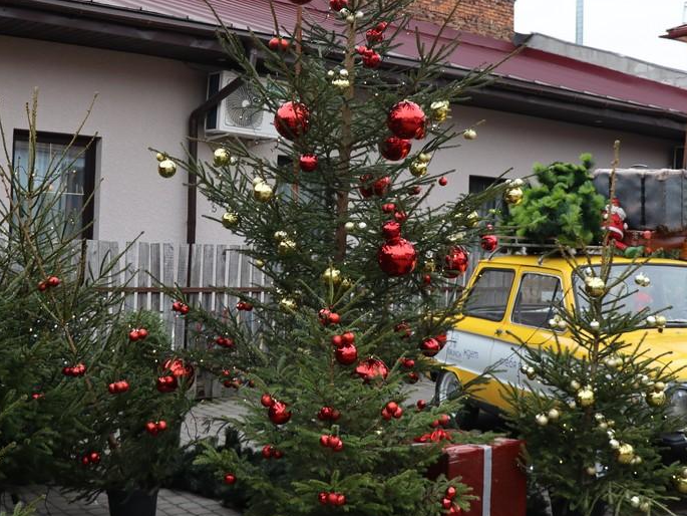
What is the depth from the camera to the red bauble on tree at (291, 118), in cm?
588.3
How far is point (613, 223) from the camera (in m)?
6.943
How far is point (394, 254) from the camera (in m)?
5.711
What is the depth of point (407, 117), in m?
5.637
